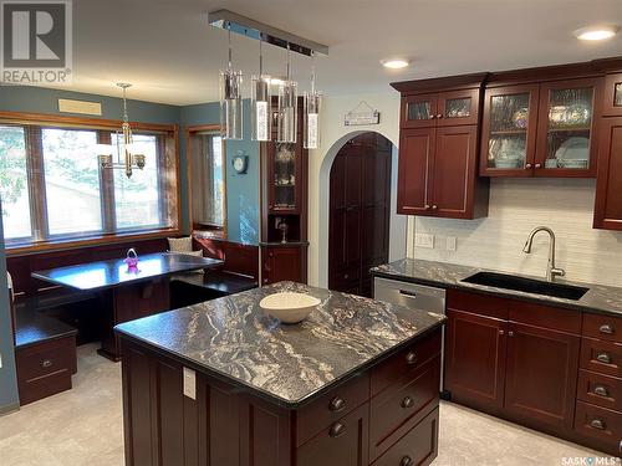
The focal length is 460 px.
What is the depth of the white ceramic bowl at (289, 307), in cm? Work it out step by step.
Endpoints: (259, 302), (320, 302)
Physical size ≈ 32.1 cm
Apparent size = 320 - 259 = 61 px
Distance from the camera = focal length · physical size / apparent size = 460 · 32.1 / 61 = 242.1 cm
